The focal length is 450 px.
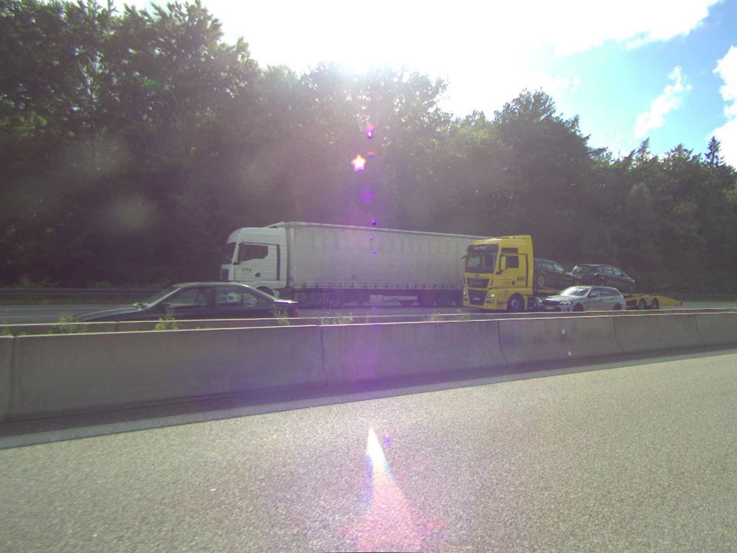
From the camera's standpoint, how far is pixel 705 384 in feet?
21.9

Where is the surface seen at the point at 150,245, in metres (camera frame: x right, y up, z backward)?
(-15.29, 2.11, -32.10)

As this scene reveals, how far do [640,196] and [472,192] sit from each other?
26096 millimetres

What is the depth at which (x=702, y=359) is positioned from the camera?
9020 mm

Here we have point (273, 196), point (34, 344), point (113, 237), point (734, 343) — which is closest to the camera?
point (34, 344)

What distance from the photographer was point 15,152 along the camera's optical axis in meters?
26.9

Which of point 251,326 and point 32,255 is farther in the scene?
point 32,255

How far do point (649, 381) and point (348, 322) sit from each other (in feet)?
15.3

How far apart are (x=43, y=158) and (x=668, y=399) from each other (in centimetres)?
3481

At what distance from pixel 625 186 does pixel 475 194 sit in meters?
32.4

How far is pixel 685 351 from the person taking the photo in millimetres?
9877

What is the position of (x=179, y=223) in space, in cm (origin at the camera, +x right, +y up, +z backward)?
(-1588, 428, -3838)

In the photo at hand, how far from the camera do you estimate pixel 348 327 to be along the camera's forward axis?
6746 mm

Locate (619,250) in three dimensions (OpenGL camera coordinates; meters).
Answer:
(32.24, 3.18, -57.82)

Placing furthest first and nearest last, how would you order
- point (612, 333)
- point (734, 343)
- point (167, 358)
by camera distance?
point (734, 343) → point (612, 333) → point (167, 358)

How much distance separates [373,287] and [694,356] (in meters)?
15.9

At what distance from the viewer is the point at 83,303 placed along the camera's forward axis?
20.6 metres

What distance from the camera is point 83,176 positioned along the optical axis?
31956 mm

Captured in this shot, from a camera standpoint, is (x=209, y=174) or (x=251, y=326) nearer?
(x=251, y=326)

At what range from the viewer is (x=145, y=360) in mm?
5328

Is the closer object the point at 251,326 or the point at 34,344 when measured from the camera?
the point at 34,344

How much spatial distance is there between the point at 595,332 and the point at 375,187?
37.2m

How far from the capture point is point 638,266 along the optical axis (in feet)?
191
